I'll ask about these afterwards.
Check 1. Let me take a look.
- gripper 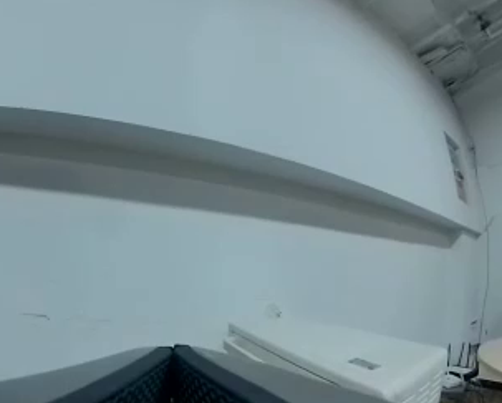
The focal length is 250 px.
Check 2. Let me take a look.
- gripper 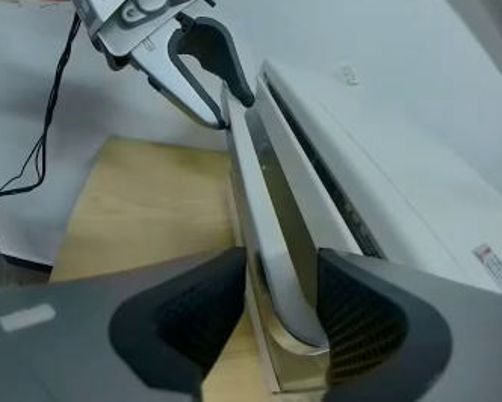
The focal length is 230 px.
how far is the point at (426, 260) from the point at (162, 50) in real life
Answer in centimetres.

I'd say 23.1 cm.

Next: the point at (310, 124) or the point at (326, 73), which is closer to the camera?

The point at (310, 124) is the nearer one.

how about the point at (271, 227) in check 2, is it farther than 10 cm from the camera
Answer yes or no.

Yes

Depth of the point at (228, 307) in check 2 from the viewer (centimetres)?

I'd estimate 10.6 cm.

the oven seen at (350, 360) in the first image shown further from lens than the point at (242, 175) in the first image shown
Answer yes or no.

No

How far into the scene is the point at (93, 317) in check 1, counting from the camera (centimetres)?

Approximately 53.4 cm.

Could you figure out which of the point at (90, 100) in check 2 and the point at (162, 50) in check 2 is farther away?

I think the point at (90, 100) in check 2.

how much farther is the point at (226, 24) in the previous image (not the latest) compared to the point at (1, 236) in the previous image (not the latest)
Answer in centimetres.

by 40.7 cm

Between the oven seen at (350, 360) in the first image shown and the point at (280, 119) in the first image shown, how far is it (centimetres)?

Close to 69.9 cm.

